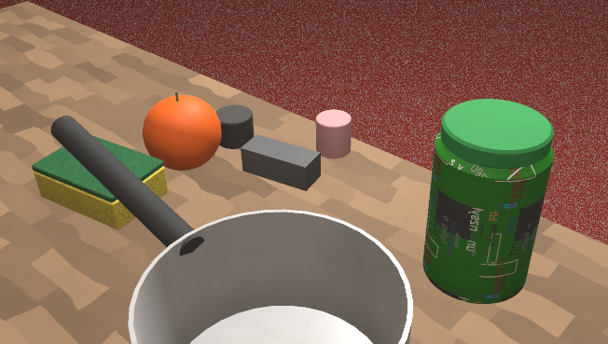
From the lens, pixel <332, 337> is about 48 cm away.
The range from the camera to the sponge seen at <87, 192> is 59 cm.
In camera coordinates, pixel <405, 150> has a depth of 234 cm.
